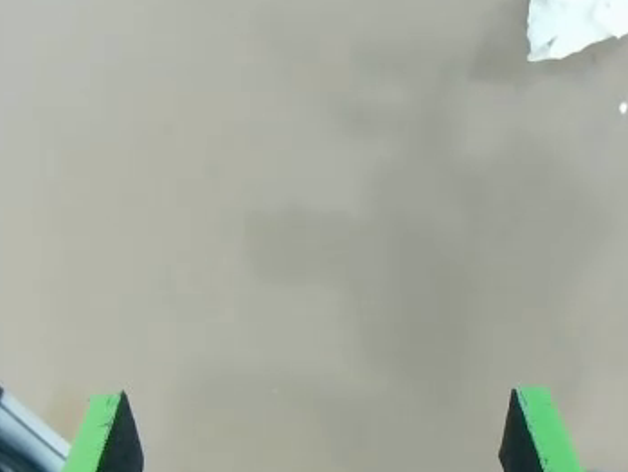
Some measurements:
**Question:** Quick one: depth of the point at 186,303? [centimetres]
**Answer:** About 38.3 cm.

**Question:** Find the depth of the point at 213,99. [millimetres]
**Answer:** About 358 mm.

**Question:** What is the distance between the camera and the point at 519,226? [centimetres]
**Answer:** About 33.8 cm.

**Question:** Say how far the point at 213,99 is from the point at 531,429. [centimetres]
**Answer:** About 28.4 cm.

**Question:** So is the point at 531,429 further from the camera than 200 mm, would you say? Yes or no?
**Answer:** No.

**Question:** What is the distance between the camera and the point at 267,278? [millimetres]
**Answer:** About 370 mm.

